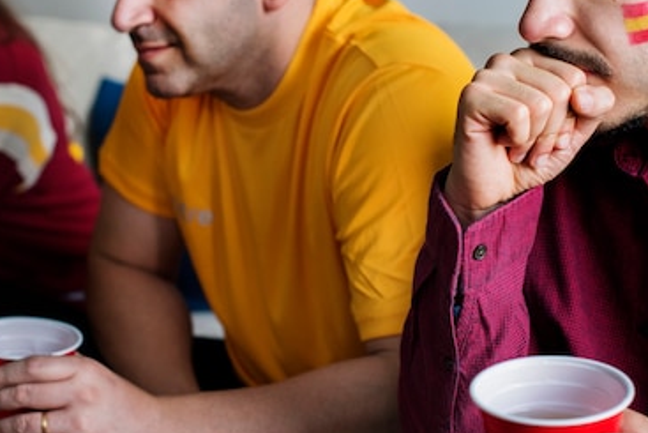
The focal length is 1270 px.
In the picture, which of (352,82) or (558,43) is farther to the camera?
(352,82)

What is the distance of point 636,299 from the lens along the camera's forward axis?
51.6 inches

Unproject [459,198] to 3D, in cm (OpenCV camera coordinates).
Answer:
(13, -2, 123)

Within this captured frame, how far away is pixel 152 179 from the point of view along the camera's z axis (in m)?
1.82

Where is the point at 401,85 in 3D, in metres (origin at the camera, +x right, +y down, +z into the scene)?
(0.09, -0.15, 1.48)

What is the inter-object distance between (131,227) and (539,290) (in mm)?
717

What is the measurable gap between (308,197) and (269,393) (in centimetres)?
25

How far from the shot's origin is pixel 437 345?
124 centimetres

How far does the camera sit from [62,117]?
2.19 meters

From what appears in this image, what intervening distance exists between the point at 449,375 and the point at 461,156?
21cm

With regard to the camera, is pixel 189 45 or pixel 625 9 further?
pixel 189 45

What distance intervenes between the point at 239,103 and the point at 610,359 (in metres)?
0.66

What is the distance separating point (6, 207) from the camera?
7.13 feet

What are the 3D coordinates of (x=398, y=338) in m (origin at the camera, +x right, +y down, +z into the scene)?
(0.08, 0.14, 1.45)

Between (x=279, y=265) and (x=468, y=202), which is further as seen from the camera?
(x=279, y=265)

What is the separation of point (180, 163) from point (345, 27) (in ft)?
0.97

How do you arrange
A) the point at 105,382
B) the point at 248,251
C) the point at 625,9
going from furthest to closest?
the point at 248,251 > the point at 105,382 > the point at 625,9

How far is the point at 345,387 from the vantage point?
1.46m

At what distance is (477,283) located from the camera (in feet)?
3.96

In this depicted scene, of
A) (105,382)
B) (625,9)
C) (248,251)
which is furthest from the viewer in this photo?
(248,251)

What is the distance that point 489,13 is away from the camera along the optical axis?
2.44 metres

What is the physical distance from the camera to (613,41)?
117 cm

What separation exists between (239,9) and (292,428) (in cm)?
58
